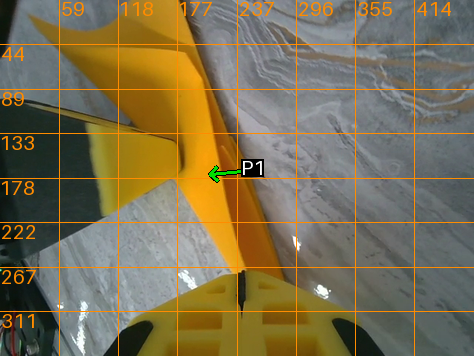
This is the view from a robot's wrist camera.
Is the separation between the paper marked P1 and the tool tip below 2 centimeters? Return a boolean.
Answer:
False
